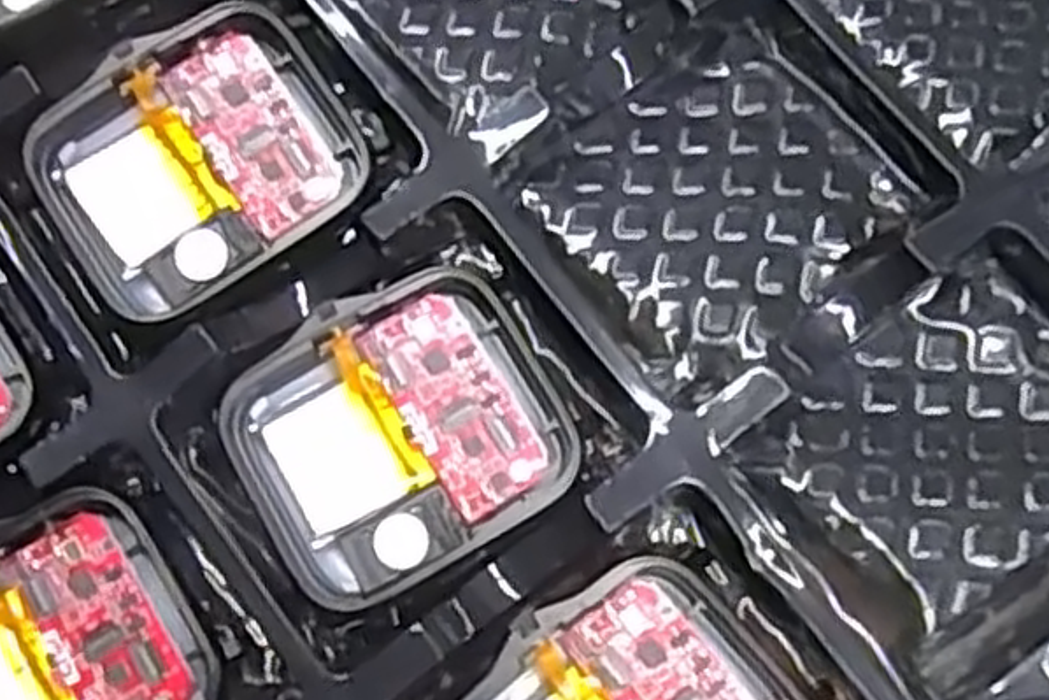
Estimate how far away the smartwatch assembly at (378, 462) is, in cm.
15.7
